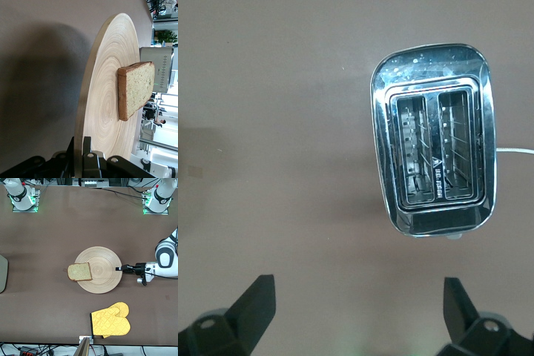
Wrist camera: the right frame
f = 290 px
length (the toaster seen at (434, 141)): 24.9cm
the toaster seen at (434, 141) measured width: 15.5cm
